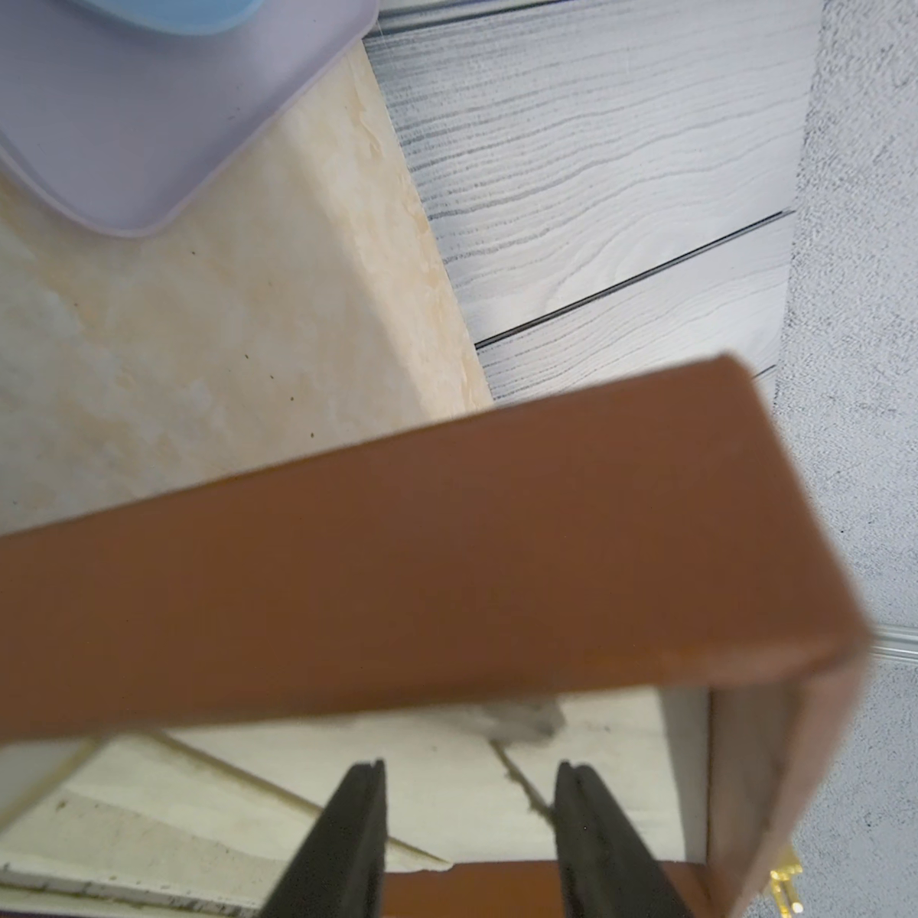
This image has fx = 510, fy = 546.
### How far must the arm move sideways so the gripper is aligned with the lilac tray located at 148,117?
0.117 meters to the left

### What is the vertical displacement of the lilac tray located at 148,117 from the gripper axis in the gripper's own frame?
0.117 meters up

### What advance is still needed to bring the fingertips level with the lilac tray located at 148,117?
0.172 meters

